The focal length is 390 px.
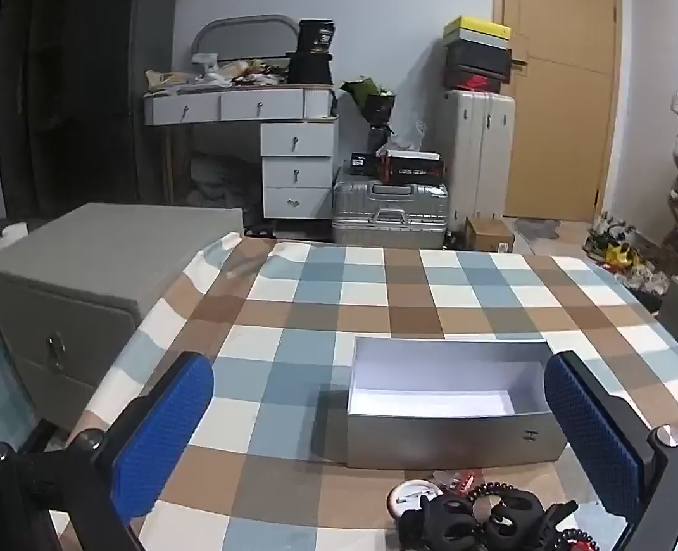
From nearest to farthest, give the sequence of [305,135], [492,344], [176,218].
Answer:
[492,344] → [176,218] → [305,135]

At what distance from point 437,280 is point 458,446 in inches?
13.43

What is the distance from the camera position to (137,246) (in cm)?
56.1

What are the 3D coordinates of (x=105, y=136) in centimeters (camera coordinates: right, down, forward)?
(-124.7, -69.0, 168.6)

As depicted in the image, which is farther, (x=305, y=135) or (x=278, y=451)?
(x=305, y=135)

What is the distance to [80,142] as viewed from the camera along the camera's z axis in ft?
5.595

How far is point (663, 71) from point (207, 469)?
2.590 m

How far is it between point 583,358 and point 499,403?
145mm

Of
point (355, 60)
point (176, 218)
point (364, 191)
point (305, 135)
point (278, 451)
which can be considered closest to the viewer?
point (278, 451)

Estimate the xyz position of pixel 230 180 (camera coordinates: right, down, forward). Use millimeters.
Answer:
(-583, -490, 1969)

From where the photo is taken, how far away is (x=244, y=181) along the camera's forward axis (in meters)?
1.975

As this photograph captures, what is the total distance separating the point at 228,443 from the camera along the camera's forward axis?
0.303 metres

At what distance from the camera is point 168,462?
0.080 metres

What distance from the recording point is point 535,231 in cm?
205.4

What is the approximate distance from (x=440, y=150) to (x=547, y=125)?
78.2 cm

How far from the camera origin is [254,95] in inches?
62.81

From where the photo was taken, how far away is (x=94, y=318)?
43.9 centimetres

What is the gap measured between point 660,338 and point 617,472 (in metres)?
0.521

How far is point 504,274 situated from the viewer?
0.593 meters

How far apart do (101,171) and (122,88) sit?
46.3cm

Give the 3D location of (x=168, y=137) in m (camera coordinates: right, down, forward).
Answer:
(-0.931, -0.714, 1.853)

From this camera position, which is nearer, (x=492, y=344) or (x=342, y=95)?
(x=492, y=344)

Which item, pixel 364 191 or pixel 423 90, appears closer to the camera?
pixel 364 191
